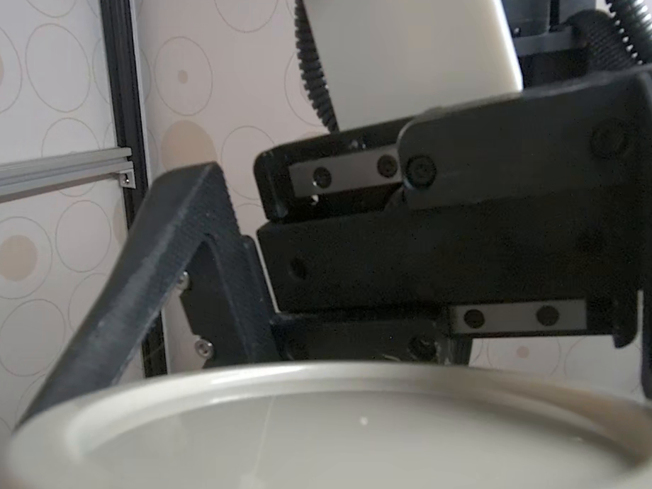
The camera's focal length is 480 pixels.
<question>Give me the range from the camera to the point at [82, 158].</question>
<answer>0.731 m</answer>
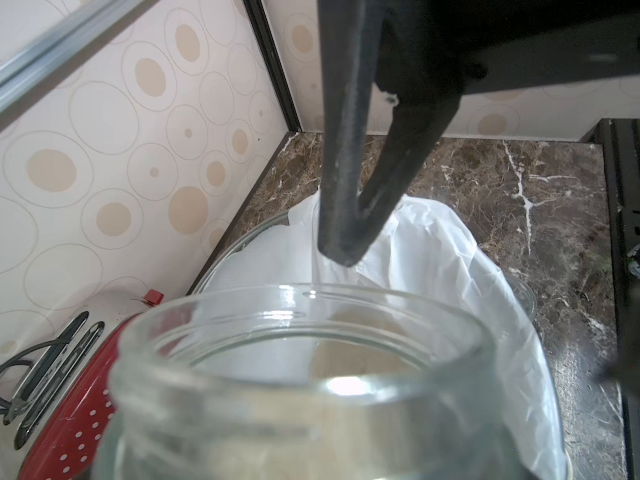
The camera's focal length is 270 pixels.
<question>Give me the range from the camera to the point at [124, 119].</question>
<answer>0.451 m</answer>
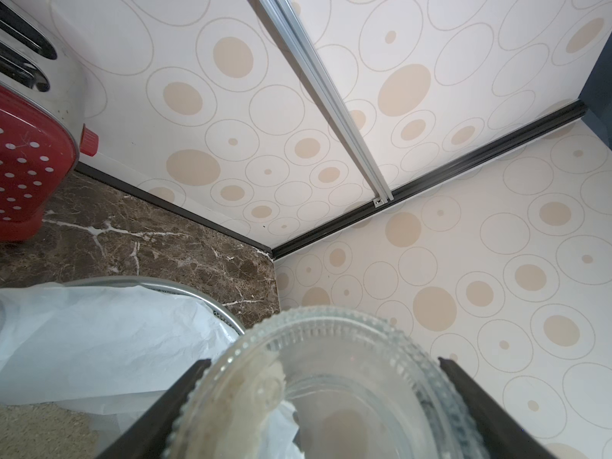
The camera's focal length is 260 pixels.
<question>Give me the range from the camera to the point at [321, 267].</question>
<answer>0.858 m</answer>
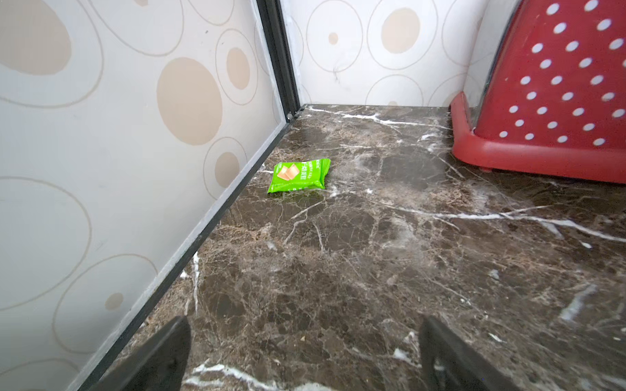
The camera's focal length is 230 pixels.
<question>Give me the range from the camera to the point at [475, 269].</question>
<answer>0.205 m</answer>
